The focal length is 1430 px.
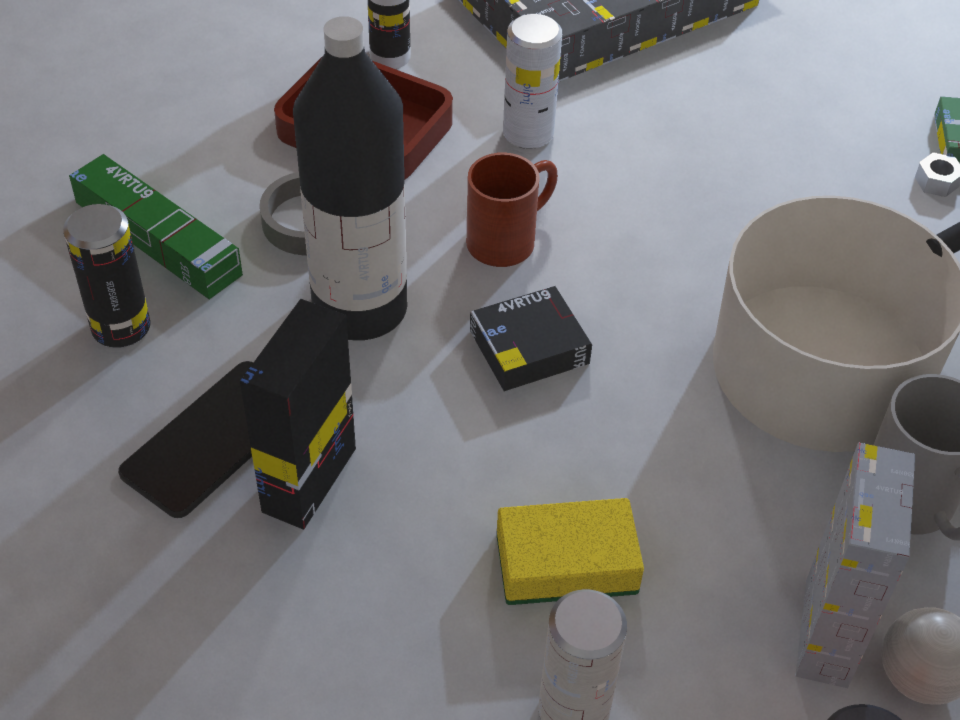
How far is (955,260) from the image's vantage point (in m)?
1.22

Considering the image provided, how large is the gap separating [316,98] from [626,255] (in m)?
0.39

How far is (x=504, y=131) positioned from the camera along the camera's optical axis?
146.6 cm

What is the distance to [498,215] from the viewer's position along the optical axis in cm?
130.5

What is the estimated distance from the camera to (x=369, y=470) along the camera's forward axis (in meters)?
1.20

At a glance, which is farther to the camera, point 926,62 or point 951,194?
point 926,62

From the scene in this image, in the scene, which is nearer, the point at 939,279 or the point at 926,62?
the point at 939,279

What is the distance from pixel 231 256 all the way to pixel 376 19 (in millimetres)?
344

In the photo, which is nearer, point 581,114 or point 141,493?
point 141,493

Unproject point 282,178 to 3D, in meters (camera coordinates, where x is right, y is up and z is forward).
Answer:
(-0.193, 0.177, 1.394)

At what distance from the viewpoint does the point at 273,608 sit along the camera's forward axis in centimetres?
111.3

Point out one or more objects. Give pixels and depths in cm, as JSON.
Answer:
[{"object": "box", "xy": [530, 338], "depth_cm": 126.2}, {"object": "sponge", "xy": [568, 550], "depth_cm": 111.0}]

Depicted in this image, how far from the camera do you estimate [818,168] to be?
145.7 cm

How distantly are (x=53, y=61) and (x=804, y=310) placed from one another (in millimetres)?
837

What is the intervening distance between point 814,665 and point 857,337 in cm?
35.7

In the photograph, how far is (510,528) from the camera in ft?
3.68

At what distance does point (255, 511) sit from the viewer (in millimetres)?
1171

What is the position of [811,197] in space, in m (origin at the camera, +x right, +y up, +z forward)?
(0.293, 0.144, 1.261)
